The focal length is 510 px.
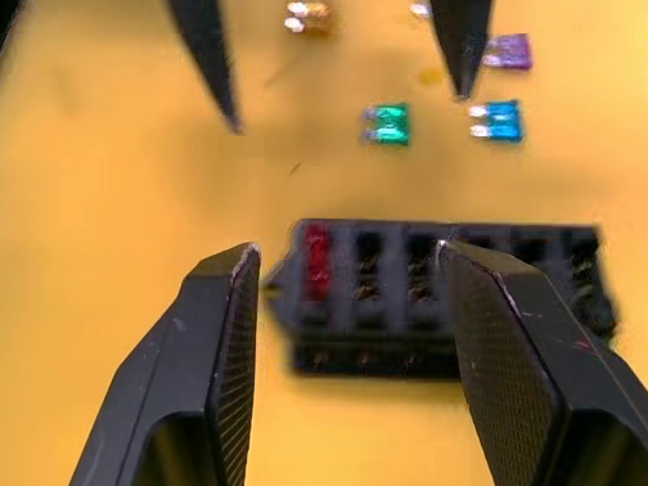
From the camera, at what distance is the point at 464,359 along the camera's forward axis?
93mm

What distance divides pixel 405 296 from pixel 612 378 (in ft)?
0.292

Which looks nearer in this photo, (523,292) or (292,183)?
(523,292)

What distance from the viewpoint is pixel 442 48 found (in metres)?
0.171

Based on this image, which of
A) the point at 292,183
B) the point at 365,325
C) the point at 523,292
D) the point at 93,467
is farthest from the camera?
the point at 292,183

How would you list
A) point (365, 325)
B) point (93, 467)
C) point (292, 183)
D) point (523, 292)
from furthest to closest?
point (292, 183)
point (365, 325)
point (523, 292)
point (93, 467)

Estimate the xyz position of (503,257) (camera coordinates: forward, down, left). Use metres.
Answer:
(0.088, 0.003, -0.031)

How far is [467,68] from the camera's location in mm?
159

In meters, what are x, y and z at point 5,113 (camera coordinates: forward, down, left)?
(0.196, -0.053, 0.130)

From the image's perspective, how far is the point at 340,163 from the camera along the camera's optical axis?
7.65 inches

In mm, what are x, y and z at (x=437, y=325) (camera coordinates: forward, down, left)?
(148, 24, -33)

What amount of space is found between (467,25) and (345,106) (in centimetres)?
6.3

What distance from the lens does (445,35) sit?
0.168m

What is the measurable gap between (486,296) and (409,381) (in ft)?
0.298

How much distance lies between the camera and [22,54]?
0.209 m

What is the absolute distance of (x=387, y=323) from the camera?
149mm

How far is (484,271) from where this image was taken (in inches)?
3.19

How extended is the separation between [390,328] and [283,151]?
0.084m

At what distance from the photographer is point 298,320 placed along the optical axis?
0.491 feet

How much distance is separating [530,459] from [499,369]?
0.49 inches

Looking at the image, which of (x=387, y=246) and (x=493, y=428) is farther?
(x=387, y=246)

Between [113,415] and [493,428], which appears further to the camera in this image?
[493,428]

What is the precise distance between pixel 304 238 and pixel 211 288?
88 millimetres
